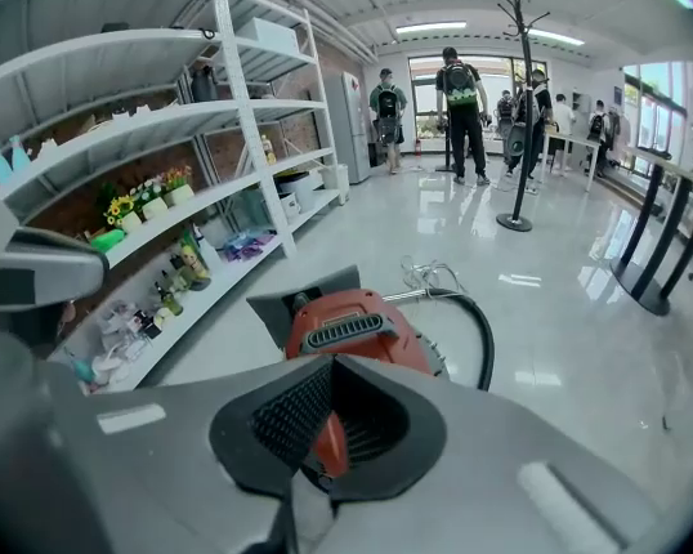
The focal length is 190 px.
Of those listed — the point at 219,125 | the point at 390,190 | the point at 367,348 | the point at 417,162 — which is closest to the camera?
the point at 367,348

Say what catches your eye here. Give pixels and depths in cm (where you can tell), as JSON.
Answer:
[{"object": "coat stand", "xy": [527, 111]}, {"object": "vacuum cleaner", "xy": [353, 324], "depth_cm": 25.4}]

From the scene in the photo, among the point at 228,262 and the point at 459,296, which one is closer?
the point at 459,296

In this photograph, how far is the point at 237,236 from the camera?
1063 mm

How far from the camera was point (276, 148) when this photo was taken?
1.763 m

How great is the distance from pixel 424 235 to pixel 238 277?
3.930 ft

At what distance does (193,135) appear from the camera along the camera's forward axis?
3.171 ft

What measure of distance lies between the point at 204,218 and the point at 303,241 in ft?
2.676

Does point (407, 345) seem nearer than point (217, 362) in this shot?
Yes

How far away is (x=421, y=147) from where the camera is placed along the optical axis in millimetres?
4350

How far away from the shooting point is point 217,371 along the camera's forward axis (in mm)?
689

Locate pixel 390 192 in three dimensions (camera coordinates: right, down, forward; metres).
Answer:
(0.526, -0.980, 2.130)

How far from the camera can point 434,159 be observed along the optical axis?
3.740m

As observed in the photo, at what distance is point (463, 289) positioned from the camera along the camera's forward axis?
85.1 cm

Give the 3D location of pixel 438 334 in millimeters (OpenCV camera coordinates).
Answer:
(353, 221, 701)

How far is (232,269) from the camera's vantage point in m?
0.974

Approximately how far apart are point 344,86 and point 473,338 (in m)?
2.839

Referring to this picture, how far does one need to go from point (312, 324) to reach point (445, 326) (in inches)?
24.55
